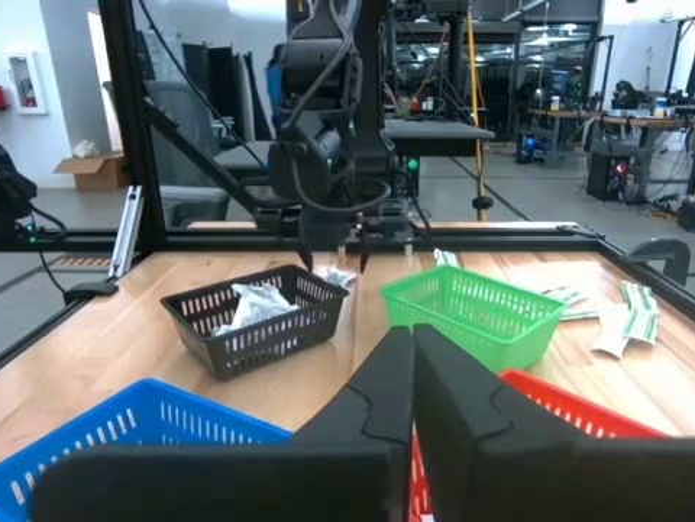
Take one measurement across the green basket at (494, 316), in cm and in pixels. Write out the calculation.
Real size ≈ 17.0 cm
Opposite edges: (381, 287), (547, 343)
Size in the image = √((547 − 381)² + (343 − 287)²) = 175 px
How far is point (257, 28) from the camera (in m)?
3.51
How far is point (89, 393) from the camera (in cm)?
41.1
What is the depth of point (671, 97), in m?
3.46
